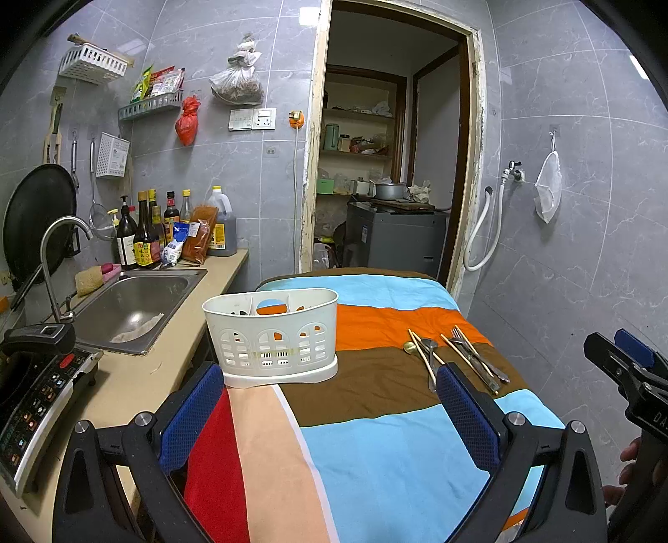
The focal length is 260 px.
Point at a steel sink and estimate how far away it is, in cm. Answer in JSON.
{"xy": [133, 304], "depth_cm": 67.7}
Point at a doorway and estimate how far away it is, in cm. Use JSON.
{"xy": [383, 167], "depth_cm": 213.1}
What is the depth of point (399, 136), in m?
1.87
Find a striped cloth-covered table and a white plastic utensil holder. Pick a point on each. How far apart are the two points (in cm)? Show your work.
Striped cloth-covered table: pixel (375, 451), depth ≈ 25.9 cm
White plastic utensil holder: pixel (271, 334), depth ≈ 32.1 cm
Offset across the image ≈ 18.7 cm
Depth offset = 32.1 − 25.9 = 6.2 cm
Total distance = √(offset across the image² + depth offset²) = √(18.7² + 6.2²) = 19.7 cm
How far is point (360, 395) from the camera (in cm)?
34.8
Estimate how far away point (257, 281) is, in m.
1.02
